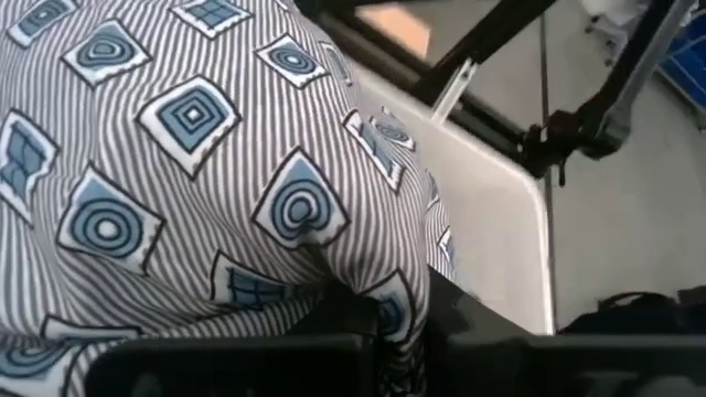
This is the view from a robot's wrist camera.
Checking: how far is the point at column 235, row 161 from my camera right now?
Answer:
approx. 2.9 inches
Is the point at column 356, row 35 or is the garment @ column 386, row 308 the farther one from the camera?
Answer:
the point at column 356, row 35
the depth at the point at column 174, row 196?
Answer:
approx. 3.0 inches
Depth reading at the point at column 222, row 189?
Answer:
approx. 2.9 inches
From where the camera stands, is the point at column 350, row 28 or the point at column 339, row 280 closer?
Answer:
the point at column 339, row 280
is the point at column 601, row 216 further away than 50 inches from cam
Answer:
yes
